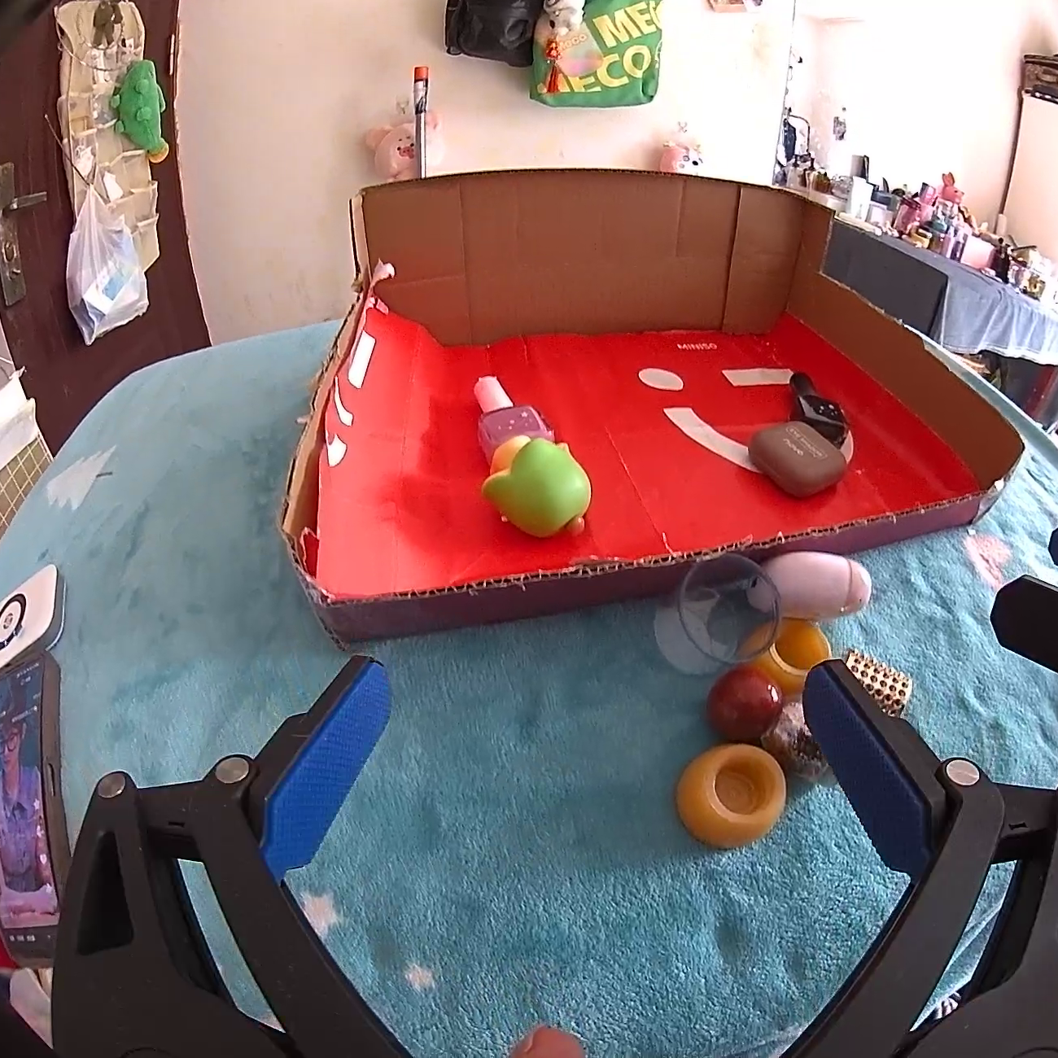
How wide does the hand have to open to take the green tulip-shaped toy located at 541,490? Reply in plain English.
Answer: 3.9 cm, roughly.
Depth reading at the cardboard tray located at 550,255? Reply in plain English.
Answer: 32.7 cm, roughly.
